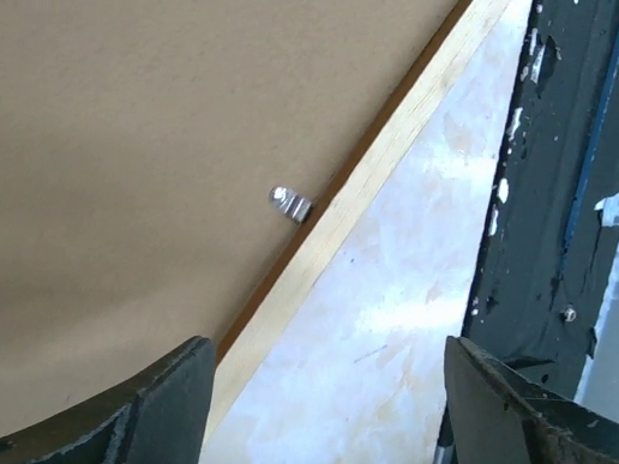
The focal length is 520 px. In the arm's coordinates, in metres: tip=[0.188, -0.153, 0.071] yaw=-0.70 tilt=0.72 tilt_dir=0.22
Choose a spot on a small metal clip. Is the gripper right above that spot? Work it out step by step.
Small metal clip: pixel (289, 202)
Going straight down, the gripper lands at: (263, 299)
Gap right in the image ≈ 0.012 m
Gap up in the image ≈ 0.035 m
Image right, in the arm's axes = (cos(yaw), sin(yaw)) = (cos(-0.70), sin(-0.70)) = (0.765, -0.644)
Image up, in the arm's axes = (-sin(yaw), cos(yaw)) = (0.644, 0.765)
Move = gap right × image right + gap up × image up = 0.012 × (0.765, -0.644) + 0.035 × (0.644, 0.765) = (0.032, 0.019) m
Target = tip + move = (0.188, -0.153) + (0.032, 0.019) = (0.220, -0.134) m
Distance to move = √(0.032² + 0.019²) = 0.037 m
Lined up (within 0.02 m)? 0.037 ≥ 0.02, so no
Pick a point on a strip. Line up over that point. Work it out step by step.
Strip: pixel (403, 116)
Going straight down, the gripper lands at: (263, 299)
Gap right in the image ≈ 0.061 m
Gap up in the image ≈ 0.064 m
Image right, in the arm's axes = (cos(yaw), sin(yaw)) = (cos(-0.70), sin(-0.70)) = (0.765, -0.644)
Image up, in the arm's axes = (-sin(yaw), cos(yaw)) = (0.644, 0.765)
Move = gap right × image right + gap up × image up = 0.061 × (0.765, -0.644) + 0.064 × (0.644, 0.765) = (0.088, 0.010) m
Target = tip + move = (0.188, -0.153) + (0.088, 0.010) = (0.276, -0.143) m
Distance to move = √(0.088² + 0.010²) = 0.089 m
Lined up already (within 0.02 m)? 0.089 ≥ 0.02, so no
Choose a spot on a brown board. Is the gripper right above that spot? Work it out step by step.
Brown board: pixel (60, 138)
Going straight down, the gripper lands at: (263, 299)
Gap right in the image ≈ -0.060 m
Gap up in the image ≈ 0.058 m
Image right, in the arm's axes = (cos(yaw), sin(yaw)) = (cos(-0.70), sin(-0.70)) = (0.765, -0.644)
Image up, in the arm's axes = (-sin(yaw), cos(yaw)) = (0.644, 0.765)
Move = gap right × image right + gap up × image up = -0.060 × (0.765, -0.644) + 0.058 × (0.644, 0.765) = (-0.009, 0.083) m
Target = tip + move = (0.188, -0.153) + (-0.009, 0.083) = (0.179, -0.070) m
Distance to move = √((-0.009)² + 0.083²) = 0.083 m
Lined up (within 0.02 m)? 0.083 ≥ 0.02, so no
